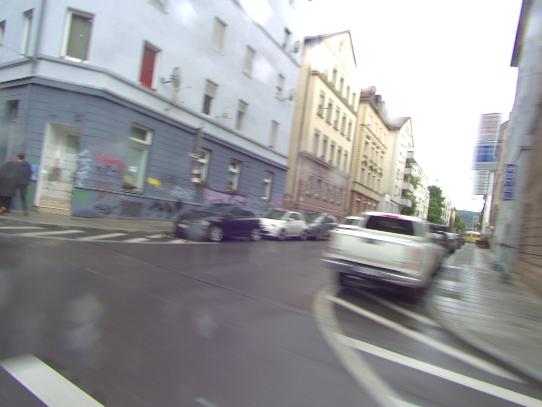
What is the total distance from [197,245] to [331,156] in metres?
23.1

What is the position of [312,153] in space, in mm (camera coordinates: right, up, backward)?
(3583, 4071, -28462)

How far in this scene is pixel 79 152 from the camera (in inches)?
496

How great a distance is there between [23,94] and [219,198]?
9.42 metres

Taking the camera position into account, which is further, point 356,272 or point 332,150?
point 332,150

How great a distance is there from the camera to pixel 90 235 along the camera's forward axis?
33.3 feet

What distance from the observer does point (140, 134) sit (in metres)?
14.8

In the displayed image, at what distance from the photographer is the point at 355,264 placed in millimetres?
6535

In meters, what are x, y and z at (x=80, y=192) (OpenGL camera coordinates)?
(-6.99, 0.37, -12.42)

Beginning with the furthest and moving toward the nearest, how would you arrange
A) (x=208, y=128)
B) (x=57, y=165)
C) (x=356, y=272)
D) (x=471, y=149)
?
1. (x=208, y=128)
2. (x=57, y=165)
3. (x=471, y=149)
4. (x=356, y=272)

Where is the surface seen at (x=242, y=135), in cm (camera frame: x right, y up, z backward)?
(-169, 384, -1982)

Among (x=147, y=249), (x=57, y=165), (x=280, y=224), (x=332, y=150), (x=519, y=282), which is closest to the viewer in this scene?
(x=147, y=249)

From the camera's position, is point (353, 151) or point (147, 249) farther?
point (353, 151)

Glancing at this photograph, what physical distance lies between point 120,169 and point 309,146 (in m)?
17.0

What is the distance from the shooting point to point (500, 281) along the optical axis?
444 inches

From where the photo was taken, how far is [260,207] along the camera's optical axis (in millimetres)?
22263

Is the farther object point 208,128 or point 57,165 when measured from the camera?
point 208,128

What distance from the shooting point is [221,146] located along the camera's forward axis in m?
18.4

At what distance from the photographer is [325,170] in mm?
30640

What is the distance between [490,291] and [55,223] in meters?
12.8

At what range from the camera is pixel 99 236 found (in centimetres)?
1037

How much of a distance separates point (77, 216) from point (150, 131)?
458cm

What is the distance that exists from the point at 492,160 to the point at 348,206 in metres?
32.0
